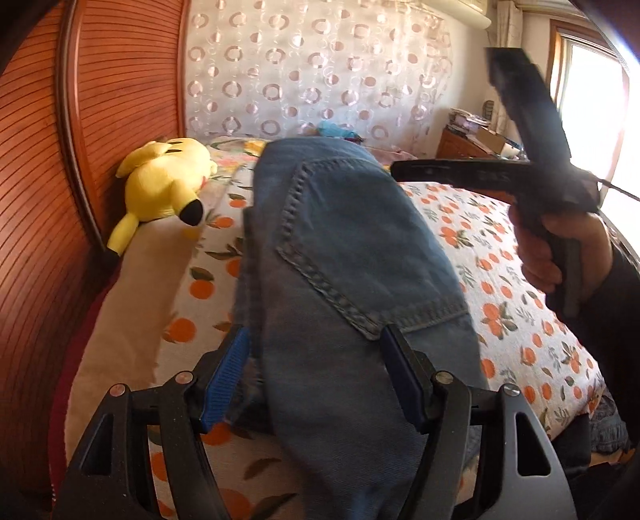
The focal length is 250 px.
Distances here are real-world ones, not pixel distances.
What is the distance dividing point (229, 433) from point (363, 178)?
7.61 inches

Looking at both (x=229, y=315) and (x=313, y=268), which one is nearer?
(x=313, y=268)

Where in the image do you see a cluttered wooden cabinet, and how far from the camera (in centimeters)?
[472,140], 145.4 centimeters

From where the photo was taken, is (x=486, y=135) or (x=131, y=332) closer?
(x=131, y=332)

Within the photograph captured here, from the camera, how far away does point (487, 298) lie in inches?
8.51

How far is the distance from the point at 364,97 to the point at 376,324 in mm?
2040

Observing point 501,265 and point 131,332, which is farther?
point 131,332

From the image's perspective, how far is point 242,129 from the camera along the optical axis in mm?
1674

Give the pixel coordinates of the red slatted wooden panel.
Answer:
(40,200)

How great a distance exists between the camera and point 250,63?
50.85 inches

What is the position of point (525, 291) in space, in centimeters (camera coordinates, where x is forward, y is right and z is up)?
(23.4, 27.7, -3.1)

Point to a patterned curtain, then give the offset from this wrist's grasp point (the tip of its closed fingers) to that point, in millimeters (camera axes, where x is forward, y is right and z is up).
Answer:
(320, 72), offset (1286, 49, 1499)

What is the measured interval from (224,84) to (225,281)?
75.81 inches

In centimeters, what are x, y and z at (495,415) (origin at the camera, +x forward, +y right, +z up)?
(5.4, 6.1, -4.9)

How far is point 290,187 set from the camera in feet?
0.549

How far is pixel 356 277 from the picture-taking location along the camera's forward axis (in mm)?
137

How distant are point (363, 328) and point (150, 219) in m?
0.615

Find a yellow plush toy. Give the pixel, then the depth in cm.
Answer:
[168,180], 47.3 cm

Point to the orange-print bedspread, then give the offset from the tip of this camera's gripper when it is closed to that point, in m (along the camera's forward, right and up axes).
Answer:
[499,287], offset (0.102, 0.222, 0.011)

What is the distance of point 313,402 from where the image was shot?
101mm

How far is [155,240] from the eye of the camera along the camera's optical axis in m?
0.486

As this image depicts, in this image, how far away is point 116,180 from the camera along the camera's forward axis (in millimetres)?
483
